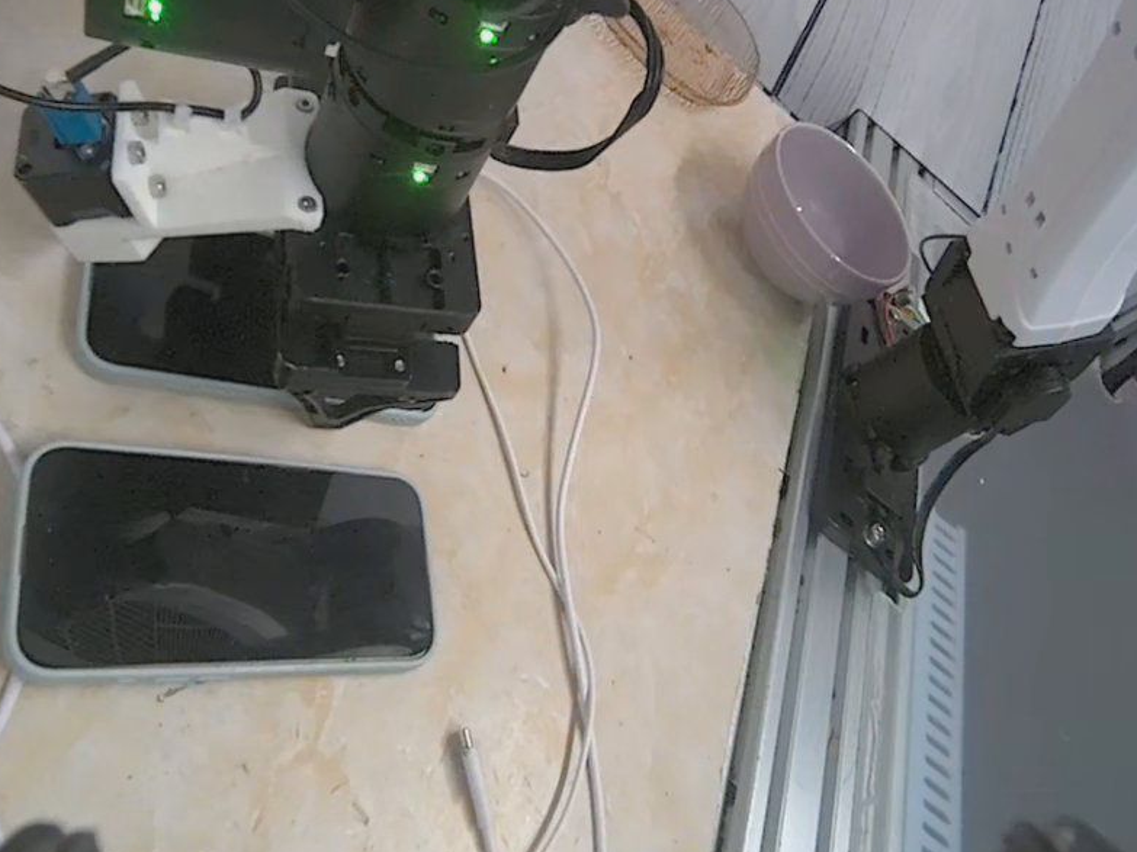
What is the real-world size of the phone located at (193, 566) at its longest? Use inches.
5.7 in.

